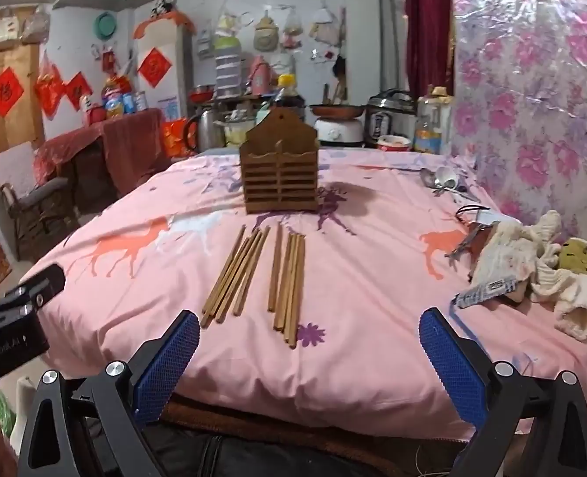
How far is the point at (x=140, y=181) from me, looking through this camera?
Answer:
191.1 cm
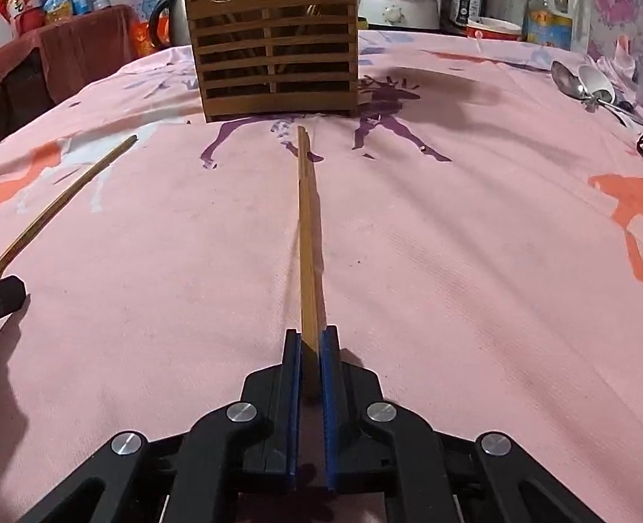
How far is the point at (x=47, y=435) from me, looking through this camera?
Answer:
9.6 cm
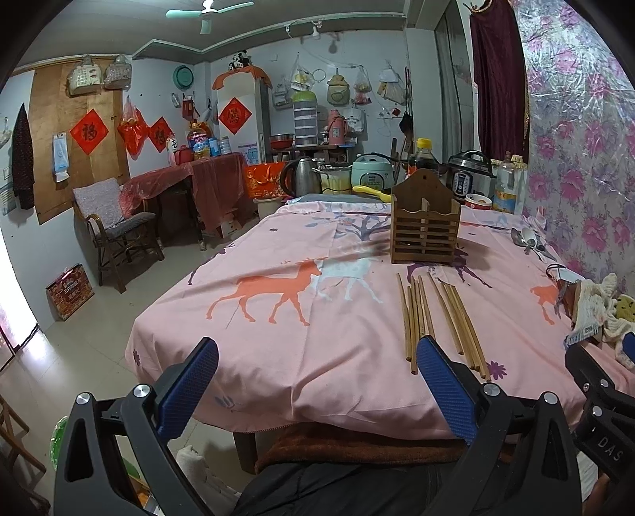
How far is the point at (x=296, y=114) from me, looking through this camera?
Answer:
206.2 cm
